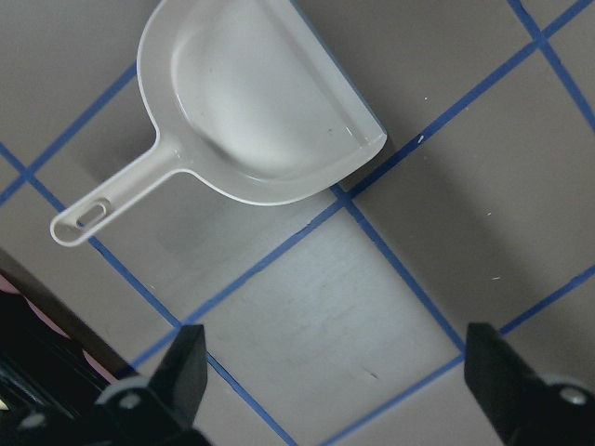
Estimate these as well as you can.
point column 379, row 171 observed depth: 45.0 cm
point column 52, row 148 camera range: 44.8 cm
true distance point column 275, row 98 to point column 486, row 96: 20.8 cm
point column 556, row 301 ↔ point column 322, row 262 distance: 26.7 cm
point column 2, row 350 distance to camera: 43.3 cm
